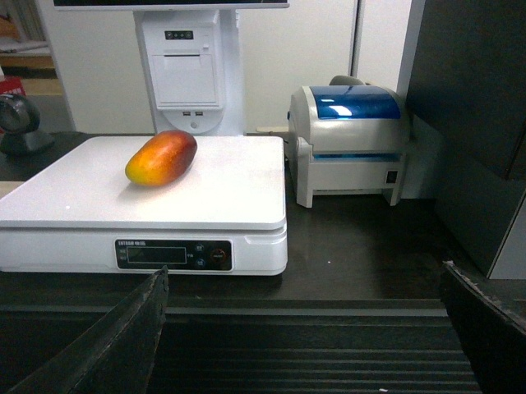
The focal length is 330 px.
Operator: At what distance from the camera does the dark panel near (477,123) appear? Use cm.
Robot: 32.0
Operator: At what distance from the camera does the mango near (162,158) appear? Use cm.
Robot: 40.7
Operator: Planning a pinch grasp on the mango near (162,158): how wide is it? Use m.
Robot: 0.060
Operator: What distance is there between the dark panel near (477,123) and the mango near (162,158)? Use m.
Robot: 0.343
